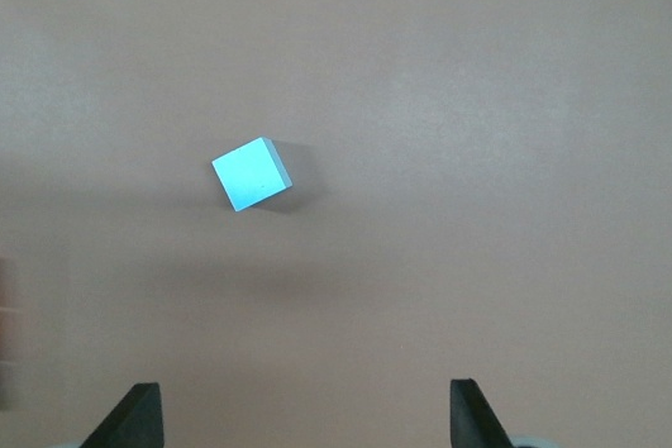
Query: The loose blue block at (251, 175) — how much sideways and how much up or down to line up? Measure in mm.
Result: 77 mm to the left and 54 mm up
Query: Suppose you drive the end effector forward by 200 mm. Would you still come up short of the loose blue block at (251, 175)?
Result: yes
